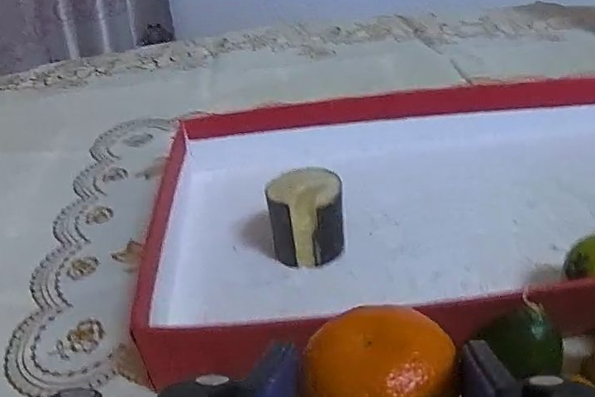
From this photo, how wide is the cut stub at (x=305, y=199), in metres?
0.032 m

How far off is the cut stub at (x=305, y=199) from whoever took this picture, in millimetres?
270 mm

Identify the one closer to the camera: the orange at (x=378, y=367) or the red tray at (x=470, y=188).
the orange

